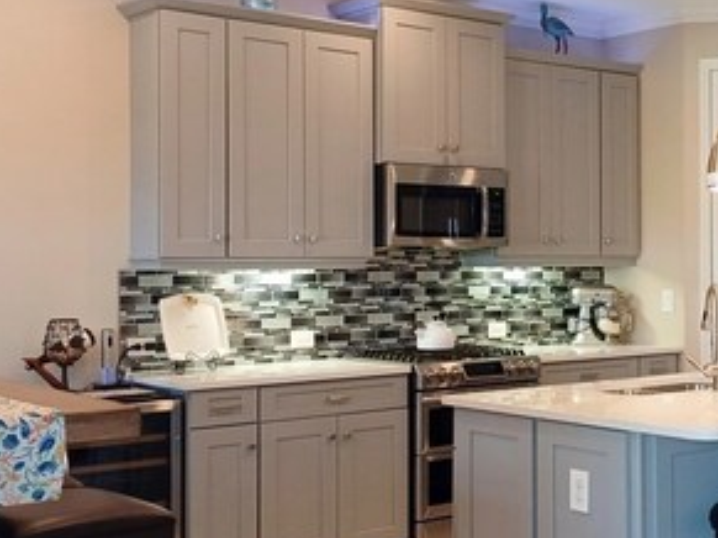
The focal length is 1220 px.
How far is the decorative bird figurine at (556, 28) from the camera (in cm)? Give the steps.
Edges: (539, 3), (569, 51)
Physical span: about 29.0 cm
Apparent span = sqrt((569 - 539)^2 + (51 - 3)^2) = 57 px
Distance = focal length * physical span / apparent span = 1220 * 29.0 / 57 = 620.7 cm
